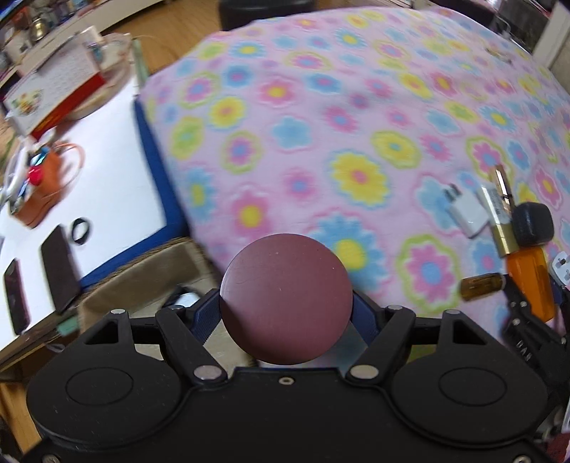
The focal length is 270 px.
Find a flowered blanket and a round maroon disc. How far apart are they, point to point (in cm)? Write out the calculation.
Flowered blanket: at (321, 125), depth ≈ 27.9 cm
Round maroon disc: at (284, 297), depth ≈ 12.7 cm
Offset across the image ≈ 15.7 cm
Depth offset = 27.9 - 12.7 = 15.2 cm
Straight-line distance = √(offset across the image² + depth offset²) = √(15.7² + 15.2²) = 21.9 cm
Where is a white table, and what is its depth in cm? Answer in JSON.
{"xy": [106, 160], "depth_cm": 41.5}
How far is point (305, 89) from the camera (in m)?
0.30
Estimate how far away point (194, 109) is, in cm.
32.9
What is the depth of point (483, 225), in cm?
21.1
